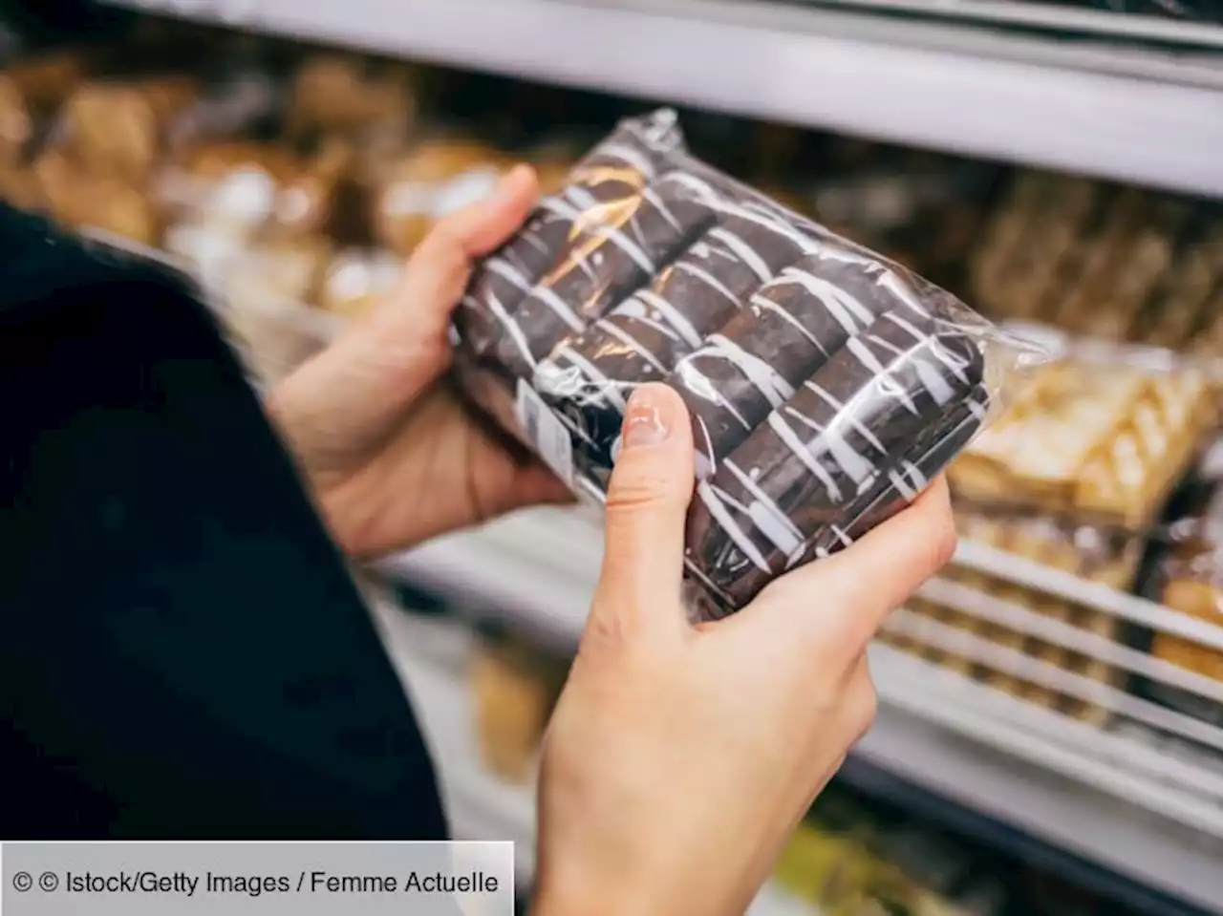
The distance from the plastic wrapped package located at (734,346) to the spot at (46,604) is nineteen centimetres.
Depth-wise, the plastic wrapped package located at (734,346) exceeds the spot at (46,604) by nine centimetres.
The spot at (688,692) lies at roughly forty-five centimetres from the camera.
